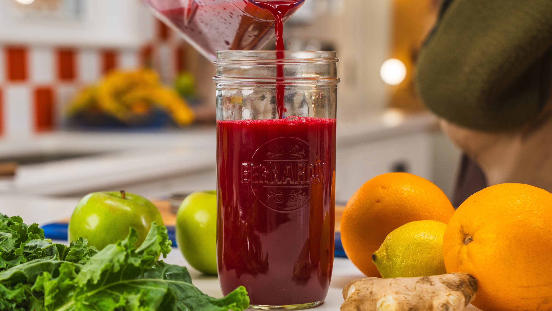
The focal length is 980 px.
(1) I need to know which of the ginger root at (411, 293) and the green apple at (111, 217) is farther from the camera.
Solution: The green apple is deeper.
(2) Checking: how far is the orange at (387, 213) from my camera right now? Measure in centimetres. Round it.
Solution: The depth is 73 cm.
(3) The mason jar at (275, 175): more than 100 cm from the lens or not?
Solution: No
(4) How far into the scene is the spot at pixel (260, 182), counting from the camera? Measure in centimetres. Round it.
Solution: Its depth is about 68 cm.
